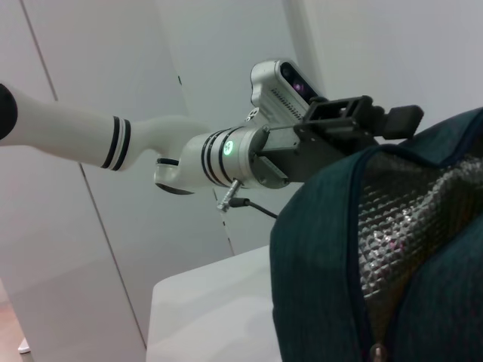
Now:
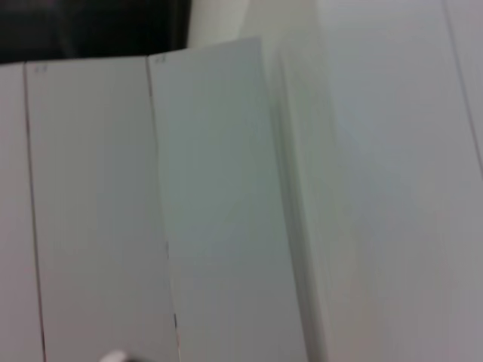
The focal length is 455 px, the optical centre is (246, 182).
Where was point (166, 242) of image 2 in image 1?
[175, 65]
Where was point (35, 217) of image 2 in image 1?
[43, 57]
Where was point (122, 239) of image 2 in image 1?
[132, 67]
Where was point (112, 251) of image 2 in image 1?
[125, 80]
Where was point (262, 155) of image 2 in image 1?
out of view
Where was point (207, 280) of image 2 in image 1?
[220, 96]
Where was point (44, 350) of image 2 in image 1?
[85, 178]
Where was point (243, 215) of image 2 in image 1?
[245, 26]
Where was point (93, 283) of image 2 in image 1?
[115, 113]
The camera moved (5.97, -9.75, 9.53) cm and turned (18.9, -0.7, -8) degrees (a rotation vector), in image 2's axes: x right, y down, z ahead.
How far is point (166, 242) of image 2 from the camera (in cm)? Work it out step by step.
Same point in image 1: (175, 65)
Lens distortion: small
Corrected for the turn = (175, 65) rotated by (-18.9, 0.7, 8) degrees = (189, 209)
Shift in y = 209 - 242 = -33 px
Pixels from centre = 209 - 182 = 27 px
Depth = (focal length * move down - pixels from centre * move ahead) / shift = (455 * (-9.75) - 27 * 9.53) / (-33) = (-4436.25 - 257.31) / (-33) = -4693.56 / (-33) = 142.2 cm
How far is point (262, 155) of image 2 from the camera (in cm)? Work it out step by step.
Same point in image 1: out of view, so can't triangulate
Depth by eye ≈ 143.7 cm
